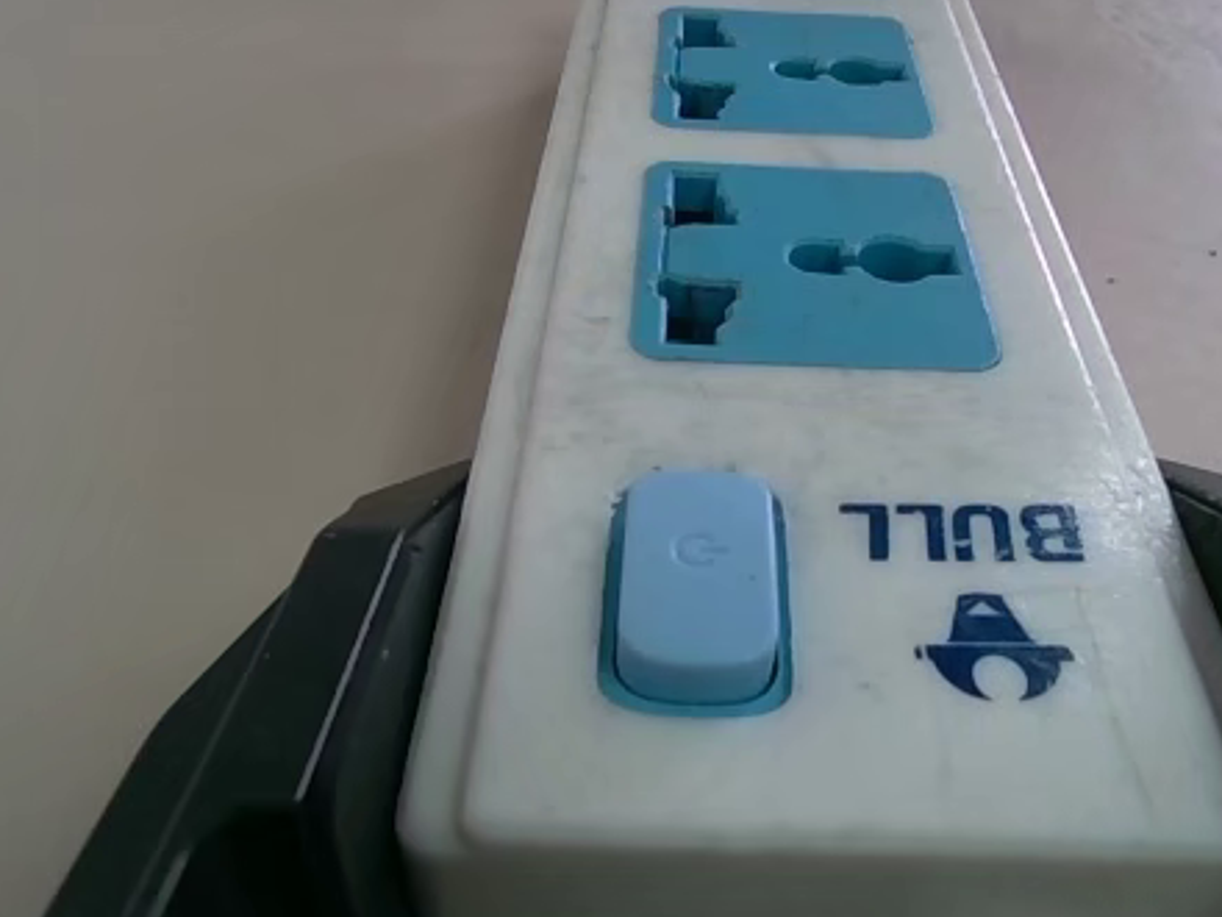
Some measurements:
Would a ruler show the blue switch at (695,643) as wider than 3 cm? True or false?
false

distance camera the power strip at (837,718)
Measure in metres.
~0.071 m

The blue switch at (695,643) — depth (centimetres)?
~7.0 cm

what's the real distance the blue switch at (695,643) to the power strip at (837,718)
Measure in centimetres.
~1.0 cm

